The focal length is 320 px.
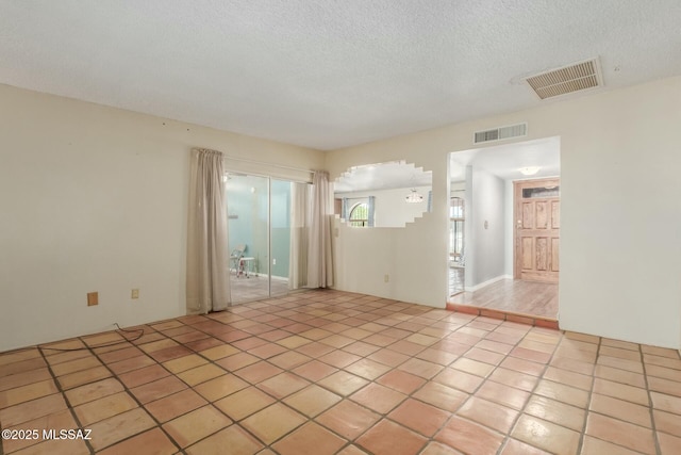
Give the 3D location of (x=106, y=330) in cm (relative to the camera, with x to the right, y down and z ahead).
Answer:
(-261, 115, 355)

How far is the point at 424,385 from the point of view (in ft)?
7.64

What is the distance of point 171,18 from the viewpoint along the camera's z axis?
2109mm

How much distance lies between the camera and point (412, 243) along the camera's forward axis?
485cm

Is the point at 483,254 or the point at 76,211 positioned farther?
the point at 483,254

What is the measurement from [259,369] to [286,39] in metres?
2.56

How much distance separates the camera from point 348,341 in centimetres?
321

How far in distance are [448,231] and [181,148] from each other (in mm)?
3791

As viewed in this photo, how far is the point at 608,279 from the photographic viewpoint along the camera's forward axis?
331 cm

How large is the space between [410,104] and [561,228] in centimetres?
220

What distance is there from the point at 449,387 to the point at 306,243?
13.1 feet

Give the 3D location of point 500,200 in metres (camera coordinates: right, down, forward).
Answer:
(3.52, -0.59, 7.00)

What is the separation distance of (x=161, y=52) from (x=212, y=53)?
1.31 feet

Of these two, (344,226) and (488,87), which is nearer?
(488,87)

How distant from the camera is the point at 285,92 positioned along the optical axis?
3287 mm

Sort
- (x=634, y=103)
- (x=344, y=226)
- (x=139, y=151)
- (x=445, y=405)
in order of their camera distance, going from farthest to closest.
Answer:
1. (x=344, y=226)
2. (x=139, y=151)
3. (x=634, y=103)
4. (x=445, y=405)

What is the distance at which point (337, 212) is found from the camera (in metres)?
6.26

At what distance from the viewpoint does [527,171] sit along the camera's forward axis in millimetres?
5578

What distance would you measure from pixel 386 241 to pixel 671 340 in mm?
3324

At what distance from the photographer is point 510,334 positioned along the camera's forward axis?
3.47 metres

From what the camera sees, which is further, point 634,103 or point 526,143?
point 526,143

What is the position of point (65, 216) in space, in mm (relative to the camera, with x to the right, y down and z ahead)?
(-2890, -112, 3342)

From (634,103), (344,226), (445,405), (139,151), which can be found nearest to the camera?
(445,405)
